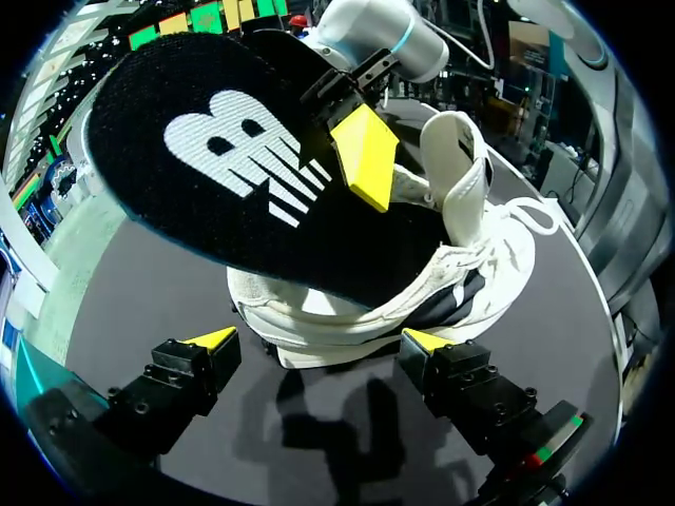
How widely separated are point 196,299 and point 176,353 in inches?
7.85

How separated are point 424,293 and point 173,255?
0.340 metres

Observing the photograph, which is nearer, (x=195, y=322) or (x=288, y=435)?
(x=288, y=435)

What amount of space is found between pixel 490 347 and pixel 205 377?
0.223 meters

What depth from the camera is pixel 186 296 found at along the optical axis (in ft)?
0.767

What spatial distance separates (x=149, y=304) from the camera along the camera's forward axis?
0.755 ft

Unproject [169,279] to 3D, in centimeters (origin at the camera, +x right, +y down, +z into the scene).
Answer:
(-22.8, 3.9, 25.4)

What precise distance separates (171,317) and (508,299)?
0.360 meters

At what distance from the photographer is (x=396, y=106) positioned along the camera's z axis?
0.663m

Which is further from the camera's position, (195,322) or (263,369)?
(195,322)

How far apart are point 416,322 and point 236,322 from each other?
0.172 meters

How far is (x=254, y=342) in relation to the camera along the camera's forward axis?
0.193m

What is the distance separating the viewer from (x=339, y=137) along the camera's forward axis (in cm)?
8.4

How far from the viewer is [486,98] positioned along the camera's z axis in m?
1.782

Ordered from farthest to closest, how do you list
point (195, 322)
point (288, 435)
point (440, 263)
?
1. point (195, 322)
2. point (288, 435)
3. point (440, 263)

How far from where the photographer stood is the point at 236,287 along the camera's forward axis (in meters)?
0.117

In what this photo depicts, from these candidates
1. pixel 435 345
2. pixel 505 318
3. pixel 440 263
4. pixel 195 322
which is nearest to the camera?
pixel 435 345

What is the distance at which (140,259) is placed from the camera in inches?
11.46

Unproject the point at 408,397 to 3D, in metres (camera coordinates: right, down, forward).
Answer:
(0.064, 0.118, 0.146)

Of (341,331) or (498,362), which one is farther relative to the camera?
(498,362)

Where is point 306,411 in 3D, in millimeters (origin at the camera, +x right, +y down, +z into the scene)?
(-20, 130, 148)

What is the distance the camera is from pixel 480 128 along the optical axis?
202.4 cm

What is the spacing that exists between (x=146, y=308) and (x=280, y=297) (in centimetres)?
26.1
